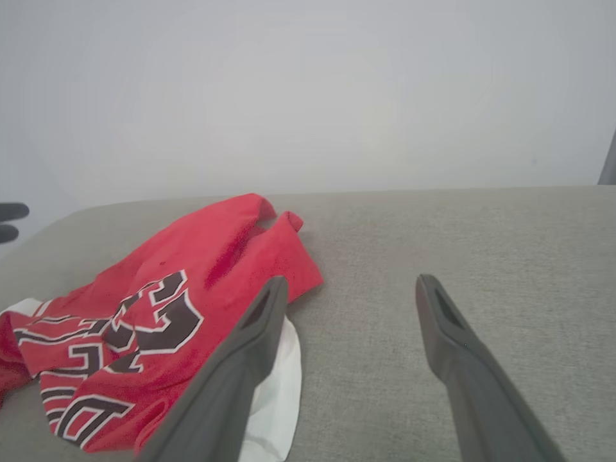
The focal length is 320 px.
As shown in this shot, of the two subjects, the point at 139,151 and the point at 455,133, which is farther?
the point at 139,151

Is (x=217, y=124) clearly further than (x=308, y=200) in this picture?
Yes

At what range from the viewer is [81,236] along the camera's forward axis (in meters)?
0.527

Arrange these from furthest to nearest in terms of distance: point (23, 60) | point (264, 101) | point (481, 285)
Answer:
point (23, 60) > point (264, 101) > point (481, 285)

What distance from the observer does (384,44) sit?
1.459 ft

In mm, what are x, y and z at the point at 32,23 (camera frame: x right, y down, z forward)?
(-495, -373, 592)

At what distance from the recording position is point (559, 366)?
0.182 m

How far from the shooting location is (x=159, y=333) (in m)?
0.227

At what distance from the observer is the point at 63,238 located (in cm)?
54.2

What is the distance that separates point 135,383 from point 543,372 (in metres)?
0.258

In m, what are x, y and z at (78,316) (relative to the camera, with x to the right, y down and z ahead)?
(-0.205, 0.076, 0.304)

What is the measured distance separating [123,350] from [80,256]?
0.281 metres

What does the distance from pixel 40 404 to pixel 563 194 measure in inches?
21.78

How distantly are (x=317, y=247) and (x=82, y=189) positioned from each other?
2.592ft

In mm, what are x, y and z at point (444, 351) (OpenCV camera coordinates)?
(36, 32, 79)

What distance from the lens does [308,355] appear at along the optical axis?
238 millimetres

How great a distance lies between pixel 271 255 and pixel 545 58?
1.496ft

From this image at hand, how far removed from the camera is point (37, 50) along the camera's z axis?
628 mm

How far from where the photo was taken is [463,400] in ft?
0.220

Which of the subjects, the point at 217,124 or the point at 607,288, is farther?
the point at 217,124

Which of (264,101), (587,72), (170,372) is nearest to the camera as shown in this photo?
(170,372)

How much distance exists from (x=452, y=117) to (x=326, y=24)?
236mm

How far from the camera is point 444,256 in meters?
0.281
